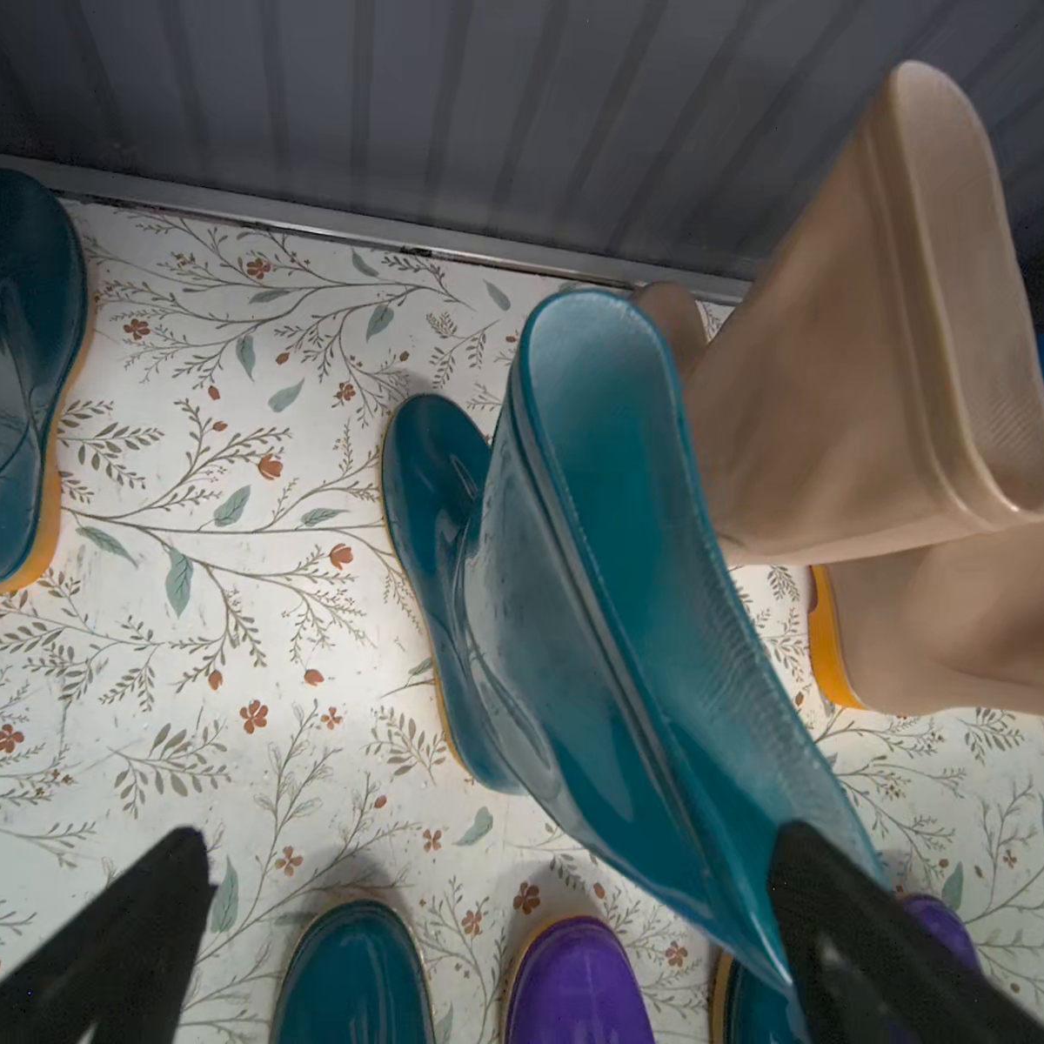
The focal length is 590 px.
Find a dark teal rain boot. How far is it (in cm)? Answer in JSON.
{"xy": [355, 987], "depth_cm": 29.1}
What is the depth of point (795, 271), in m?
0.263
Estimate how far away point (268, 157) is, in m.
0.437
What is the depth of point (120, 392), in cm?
38.1
